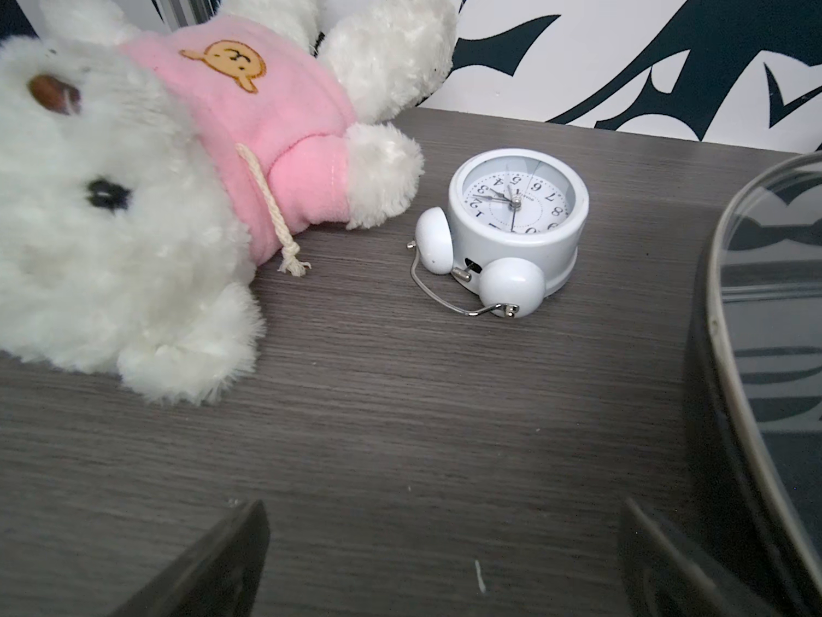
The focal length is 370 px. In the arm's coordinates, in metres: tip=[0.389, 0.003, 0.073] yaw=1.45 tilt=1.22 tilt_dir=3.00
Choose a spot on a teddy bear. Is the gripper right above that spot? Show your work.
Teddy bear: pixel (70, 198)
Spot straight below the gripper: (423, 572)
Error right in the picture ~ -0.130 m
Error up in the picture ~ 0.088 m
Picture right, in the arm's axes = (cos(yaw), sin(yaw)) = (cos(1.45), sin(1.45)) = (0.121, 0.993)
Picture up, in the arm's axes = (-sin(yaw), cos(yaw)) = (-0.993, 0.121)
Move = error right * picture right + error up * picture up = -0.130 * (0.121, 0.993) + 0.088 * (-0.993, 0.121) = (-0.103, -0.118) m
Goal = tip + move = (0.389, 0.003) + (-0.103, -0.118) = (0.286, -0.115) m
Distance to move = sqrt((-0.103)**2 + (-0.118)**2) = 0.157 m
Lined up (within 0.02 m)? 0.157 >= 0.02, so no
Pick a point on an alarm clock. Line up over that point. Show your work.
Alarm clock: pixel (518, 209)
Spot straight below the gripper: (423, 572)
Error right in the picture ~ 0.048 m
Error up in the picture ~ 0.158 m
Picture right, in the arm's axes = (cos(yaw), sin(yaw)) = (cos(1.45), sin(1.45)) = (0.121, 0.993)
Picture up, in the arm's axes = (-sin(yaw), cos(yaw)) = (-0.993, 0.121)
Move = error right * picture right + error up * picture up = 0.048 * (0.121, 0.993) + 0.158 * (-0.993, 0.121) = (-0.151, 0.067) m
Goal = tip + move = (0.389, 0.003) + (-0.151, 0.067) = (0.238, 0.070) m
Distance to move = sqrt((-0.151)**2 + 0.067**2) = 0.165 m
Lined up already (within 0.02 m)? 0.165 >= 0.02, so no
